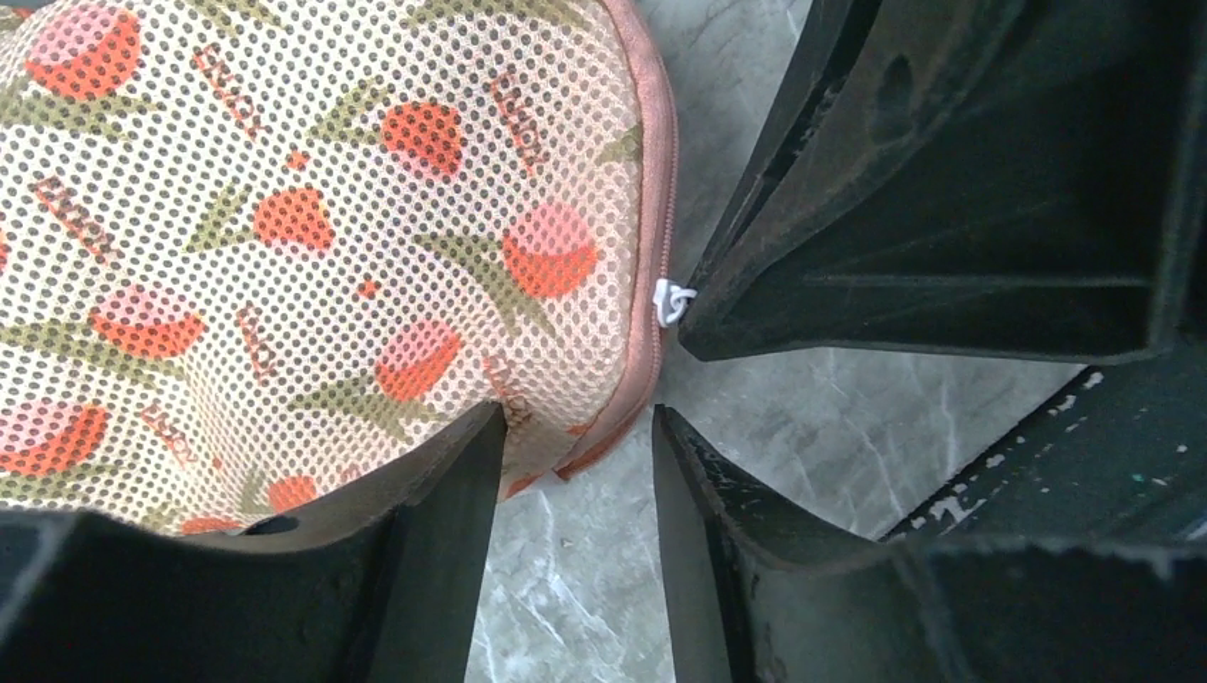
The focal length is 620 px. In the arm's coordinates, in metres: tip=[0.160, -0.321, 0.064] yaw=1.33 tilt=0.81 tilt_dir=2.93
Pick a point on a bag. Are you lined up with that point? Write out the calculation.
Bag: pixel (338, 191)
Where the gripper would land if lowered straight down: (576, 417)
Error right in the image ≈ -0.058 m
Error up in the image ≈ 0.055 m
Image right, in the arm's axes = (cos(yaw), sin(yaw)) = (cos(1.33), sin(1.33)) = (0.238, 0.971)
Image up, in the arm's axes = (-sin(yaw), cos(yaw)) = (-0.971, 0.238)
Move = error right · image right + error up · image up = -0.058 · (0.238, 0.971) + 0.055 · (-0.971, 0.238) = (-0.067, -0.043) m
New position = tip + move = (0.160, -0.321) + (-0.067, -0.043) = (0.093, -0.364) m
Length of the move = √((-0.067)² + (-0.043)²) = 0.080 m
Lined up (within 0.02 m)? 0.080 ≥ 0.02, so no
